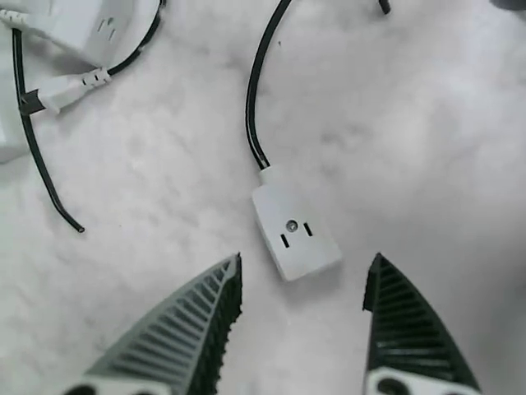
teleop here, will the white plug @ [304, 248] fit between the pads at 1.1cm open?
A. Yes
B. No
B
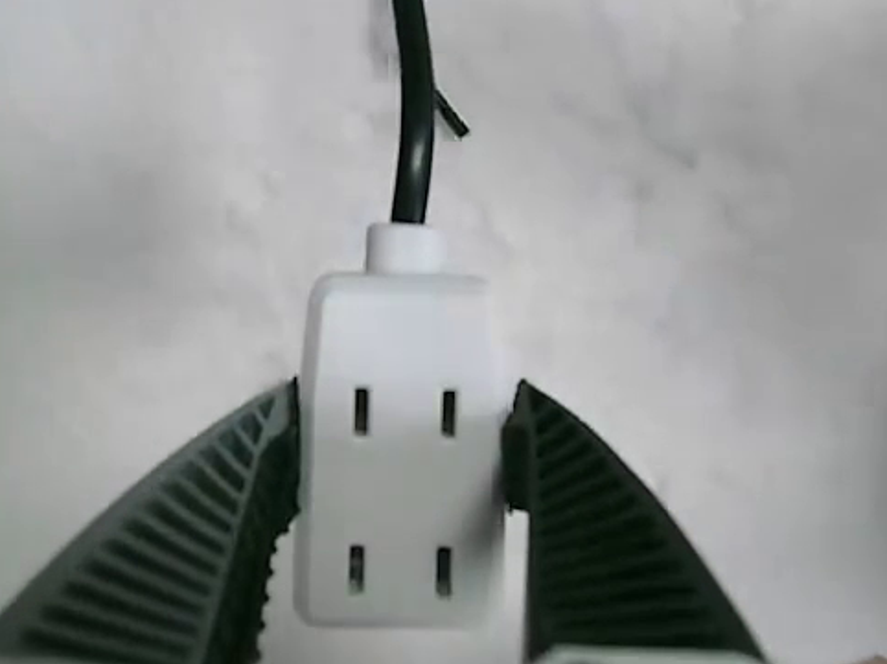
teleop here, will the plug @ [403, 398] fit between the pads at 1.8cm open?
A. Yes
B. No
B
